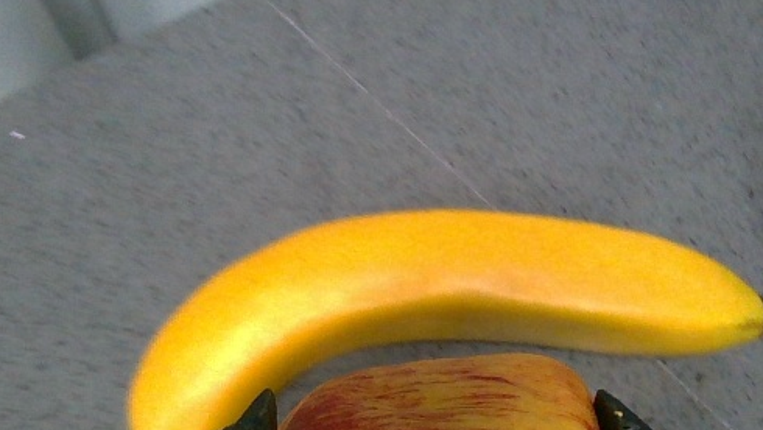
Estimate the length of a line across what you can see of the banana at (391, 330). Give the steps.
Actual size: about 16.0 cm
Edge pixels: (129, 420), (664, 238)
Apparent size = sqrt((664 - 129)^2 + (420 - 238)^2) = 565 px
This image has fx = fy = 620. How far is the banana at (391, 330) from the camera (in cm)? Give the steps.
Depth = focal length * actual size / apparent size = 620 * 16.0 / 565 = 17.6 cm
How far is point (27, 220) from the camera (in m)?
0.238
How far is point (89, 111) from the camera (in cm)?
27.1
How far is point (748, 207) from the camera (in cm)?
22.4
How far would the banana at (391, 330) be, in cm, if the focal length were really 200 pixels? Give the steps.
Depth = focal length * actual size / apparent size = 200 * 16.0 / 565 = 5.7 cm
